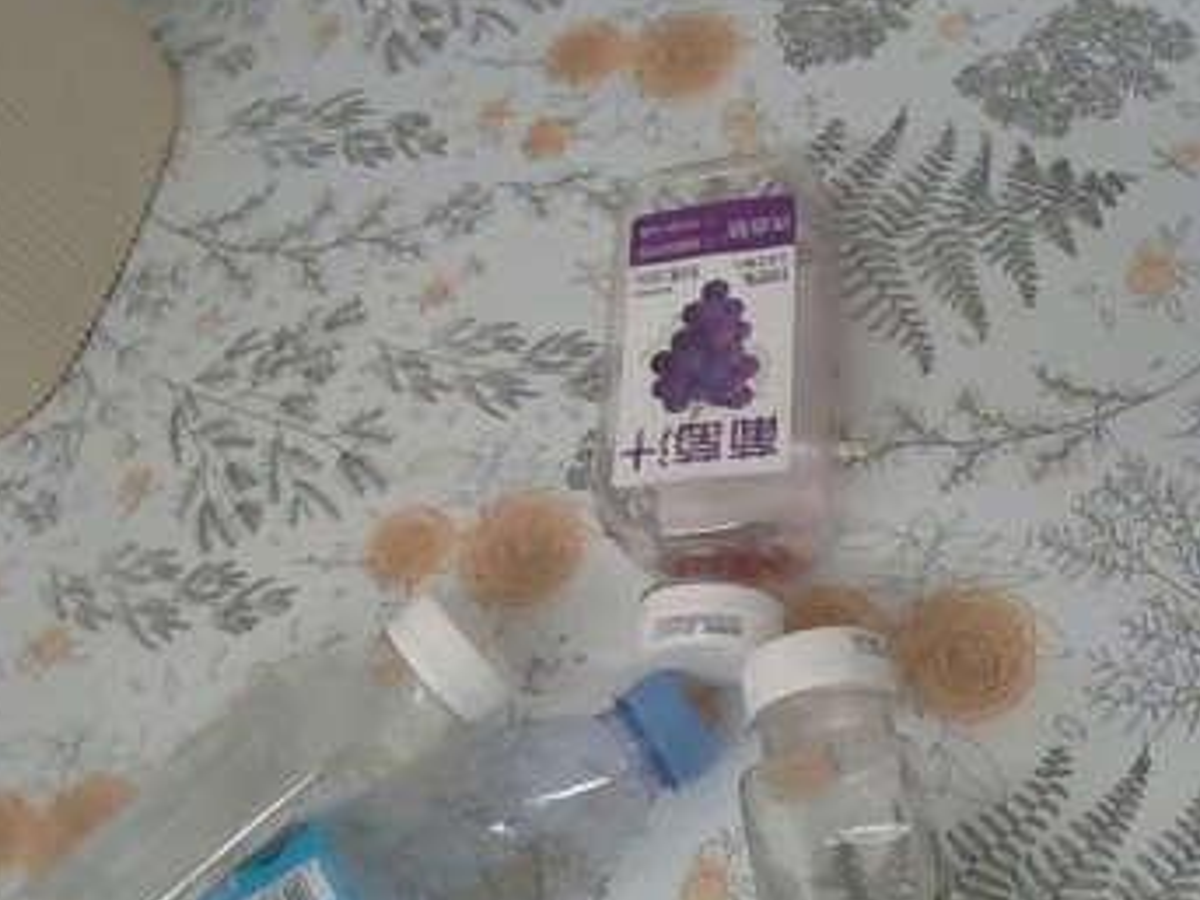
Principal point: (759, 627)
Find the purple grape label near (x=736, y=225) in the camera frame (x right, y down, z forward) and report its coordinates in centimetres.
(-0.7, -11.9, 40.9)
Estimate where the grape-juice bottle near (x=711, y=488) is relative to the camera in 3D, returning x, y, z in centimetres with axes x right, y down, z forward.
(-1.3, -3.8, 38.3)
